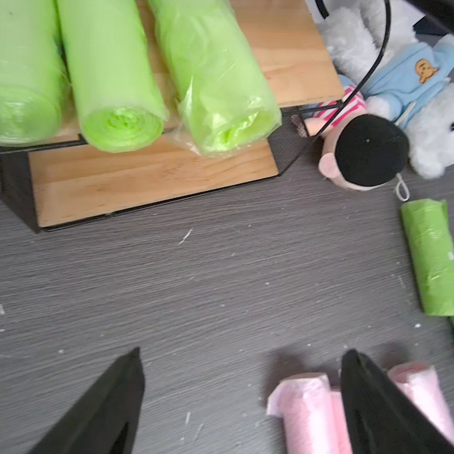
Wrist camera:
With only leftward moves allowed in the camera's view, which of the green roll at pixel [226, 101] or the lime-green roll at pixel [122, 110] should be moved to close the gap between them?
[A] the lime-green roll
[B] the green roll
[B]
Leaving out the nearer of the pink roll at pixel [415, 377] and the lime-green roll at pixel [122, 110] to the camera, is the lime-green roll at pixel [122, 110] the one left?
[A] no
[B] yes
[A]
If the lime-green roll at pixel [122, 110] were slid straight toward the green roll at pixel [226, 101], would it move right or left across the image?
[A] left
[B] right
[B]
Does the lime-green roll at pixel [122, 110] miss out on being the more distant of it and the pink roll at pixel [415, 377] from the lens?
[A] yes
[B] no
[A]
